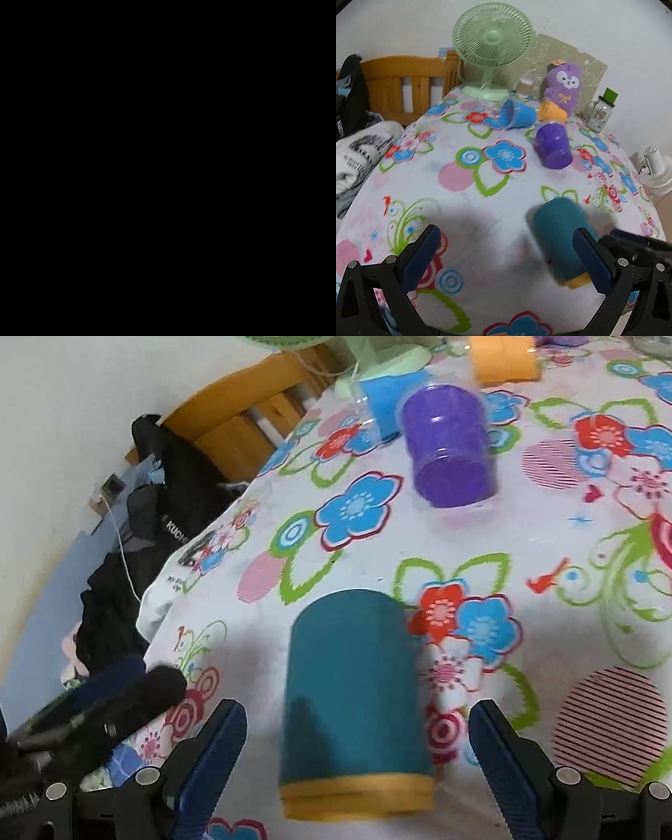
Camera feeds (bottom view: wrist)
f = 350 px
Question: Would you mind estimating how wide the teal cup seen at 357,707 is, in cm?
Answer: approx. 6.2 centimeters

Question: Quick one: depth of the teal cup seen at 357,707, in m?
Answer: approx. 0.136 meters

